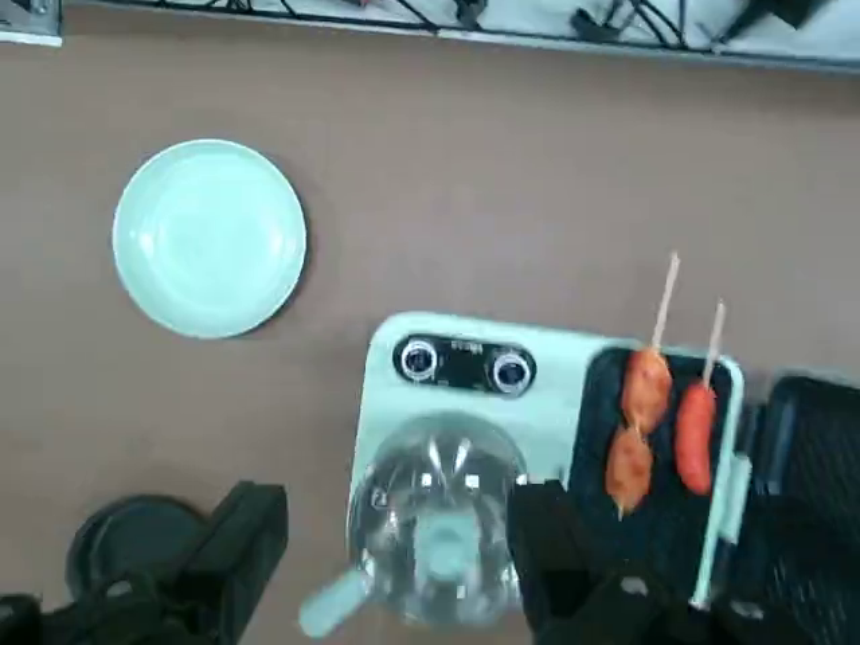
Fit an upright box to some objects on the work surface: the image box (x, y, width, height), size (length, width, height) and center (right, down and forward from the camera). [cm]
1. mint green breakfast machine: [300, 312, 450, 325], [37.4, 26.3, 17.9], [9.2, 13.3, 45.1] cm
2. mint green plate: [113, 140, 193, 199], [19.4, 18.8, 2.3], [-22.2, -8.4, 53.2] cm

